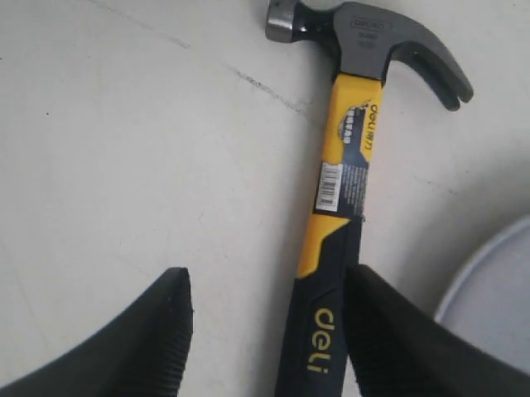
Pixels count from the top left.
### If the hand keeps moving straight where it points, how far until the fingertips are level with the hammer? Report lengths in cm. Just the number.
11.3

### Sideways and up-down adjustment to point the claw at the hammer? Report lengths in cm.
right 4.9, up 7.0

